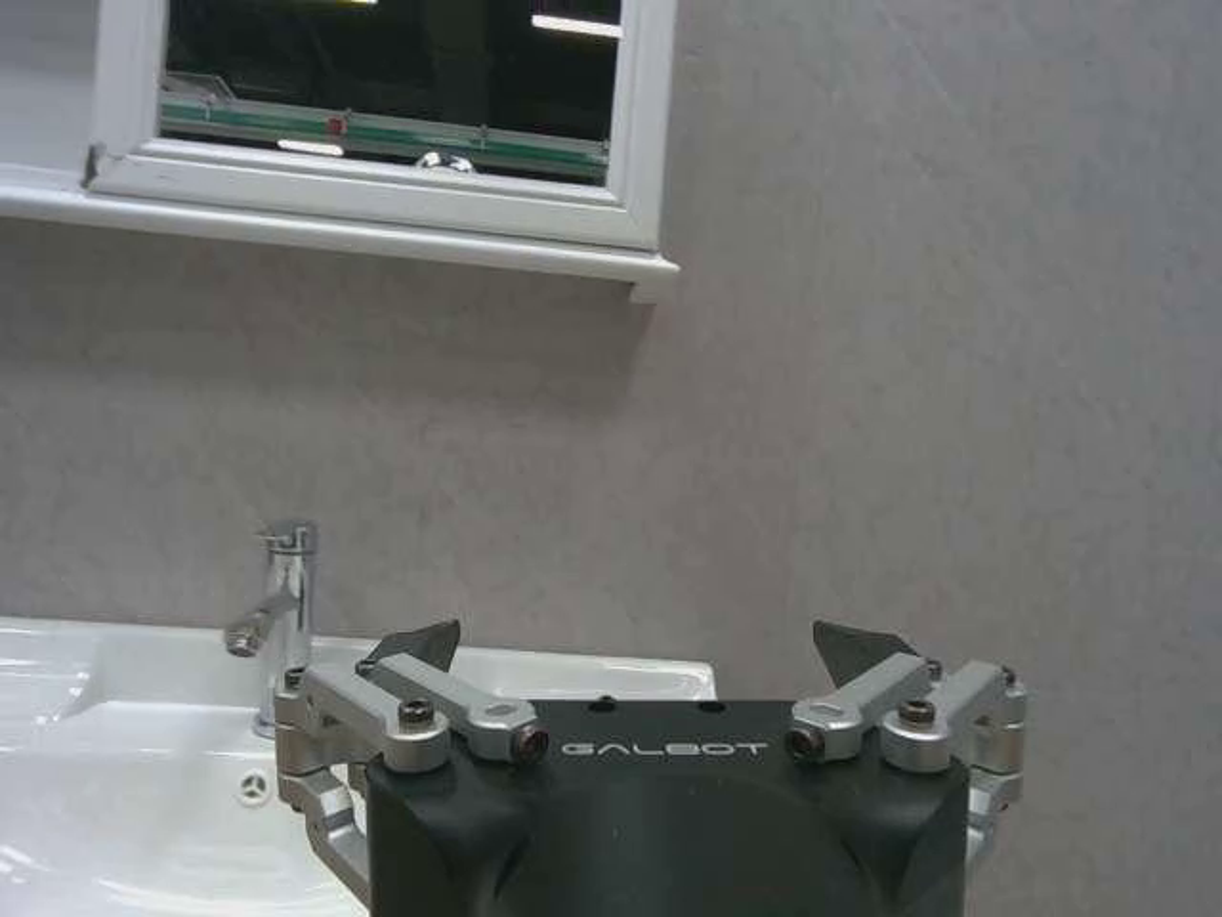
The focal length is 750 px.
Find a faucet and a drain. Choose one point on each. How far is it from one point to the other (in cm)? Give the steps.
Faucet: pixel (291, 621), depth ≈ 64.6 cm
Drain: pixel (252, 788), depth ≈ 60.6 cm
Difference in the image plane ≈ 13.0 cm
Depth difference = 64.6 − 60.6 = 4.0 cm
Distance = √(difference in the image plane² + depth difference²) = √(13.0² + 4.0²) = 13.6 cm
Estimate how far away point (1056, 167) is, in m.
0.779
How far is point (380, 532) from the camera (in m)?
0.736
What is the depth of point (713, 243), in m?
0.755
